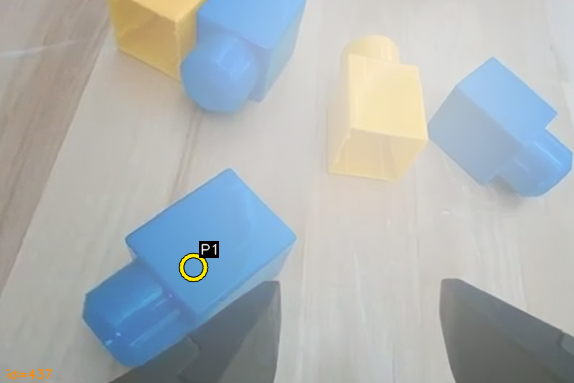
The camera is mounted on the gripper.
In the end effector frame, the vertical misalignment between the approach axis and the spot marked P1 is 0.1 in up.
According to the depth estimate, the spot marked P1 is 4.7 in from the camera.
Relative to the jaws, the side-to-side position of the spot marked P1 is 1.8 in left.
